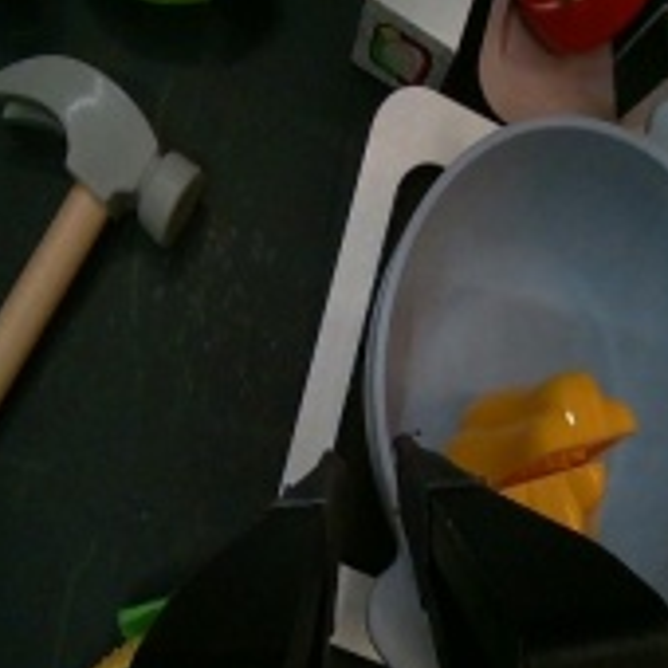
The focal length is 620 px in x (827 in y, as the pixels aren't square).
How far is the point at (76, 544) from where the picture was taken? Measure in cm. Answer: Seen from the camera, the point at (76, 544) lies at a depth of 24.1 centimetres.
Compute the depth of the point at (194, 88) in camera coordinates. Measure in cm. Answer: The depth of the point at (194, 88) is 27.8 centimetres.
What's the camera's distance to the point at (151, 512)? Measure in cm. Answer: From where the picture was taken, the point at (151, 512) is about 24.7 centimetres away.
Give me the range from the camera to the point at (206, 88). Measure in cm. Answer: The camera depth at the point at (206, 88) is 27.9 centimetres.
